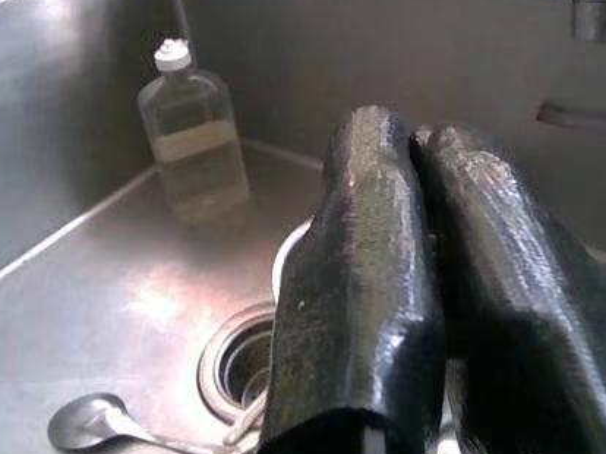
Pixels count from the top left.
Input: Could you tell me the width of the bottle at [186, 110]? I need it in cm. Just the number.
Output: 7.5
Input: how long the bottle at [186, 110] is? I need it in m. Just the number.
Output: 0.175
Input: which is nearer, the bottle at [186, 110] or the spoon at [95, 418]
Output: spoon
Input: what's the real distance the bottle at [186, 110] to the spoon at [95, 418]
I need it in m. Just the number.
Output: 0.241
